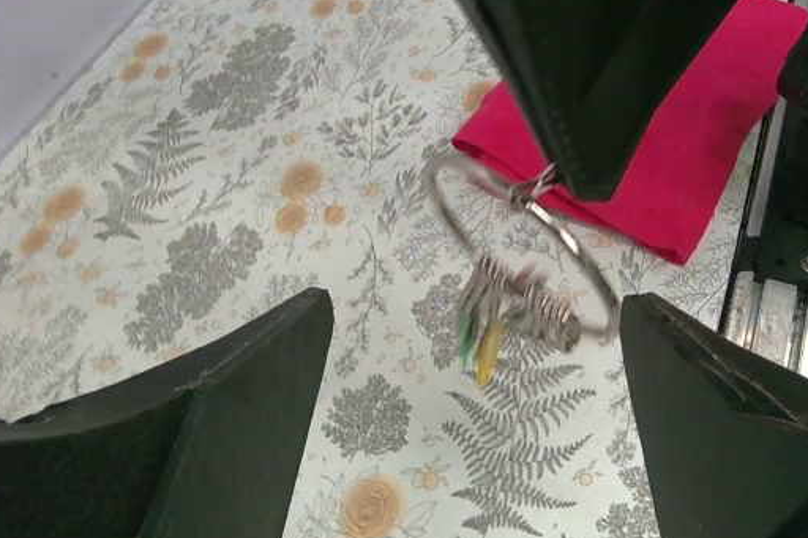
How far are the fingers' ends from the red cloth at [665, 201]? Around 0.348m to the red cloth.
